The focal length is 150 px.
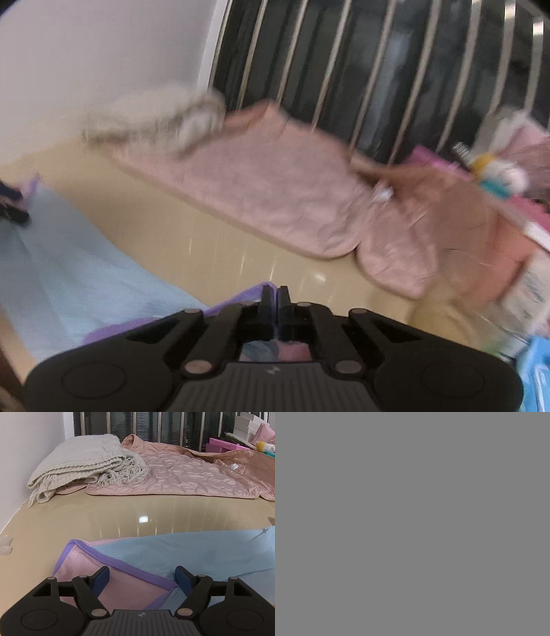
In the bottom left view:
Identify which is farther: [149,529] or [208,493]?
[208,493]

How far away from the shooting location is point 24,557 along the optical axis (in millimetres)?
180

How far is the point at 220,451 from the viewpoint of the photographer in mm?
624

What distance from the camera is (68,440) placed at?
44.9 cm

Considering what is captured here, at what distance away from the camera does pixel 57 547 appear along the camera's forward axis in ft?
0.649

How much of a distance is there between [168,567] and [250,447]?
2.519 ft

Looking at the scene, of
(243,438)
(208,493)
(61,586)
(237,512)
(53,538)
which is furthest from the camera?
(243,438)

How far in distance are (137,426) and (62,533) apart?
27.54 inches

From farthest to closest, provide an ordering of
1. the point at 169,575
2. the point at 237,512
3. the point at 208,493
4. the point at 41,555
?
the point at 208,493
the point at 237,512
the point at 41,555
the point at 169,575

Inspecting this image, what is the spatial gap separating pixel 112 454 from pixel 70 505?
16.4 centimetres

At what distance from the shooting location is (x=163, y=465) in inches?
19.86

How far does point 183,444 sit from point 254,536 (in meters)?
0.790

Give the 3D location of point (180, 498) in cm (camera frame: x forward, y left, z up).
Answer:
(30.9, -9.3, 5.7)

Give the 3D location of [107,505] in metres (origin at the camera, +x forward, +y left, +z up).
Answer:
(0.292, 0.060, 0.038)

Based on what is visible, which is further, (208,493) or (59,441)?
(59,441)

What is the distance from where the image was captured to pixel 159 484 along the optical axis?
0.344 metres

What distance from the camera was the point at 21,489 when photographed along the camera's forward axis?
0.325 m

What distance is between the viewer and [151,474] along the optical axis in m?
0.412

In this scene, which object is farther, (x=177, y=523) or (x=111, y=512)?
(x=111, y=512)

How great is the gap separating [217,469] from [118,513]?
48.3 cm

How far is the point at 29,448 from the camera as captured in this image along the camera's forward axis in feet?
1.108

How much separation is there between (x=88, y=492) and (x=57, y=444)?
47.4cm

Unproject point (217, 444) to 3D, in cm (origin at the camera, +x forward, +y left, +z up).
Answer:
(63.7, -43.3, 44.9)
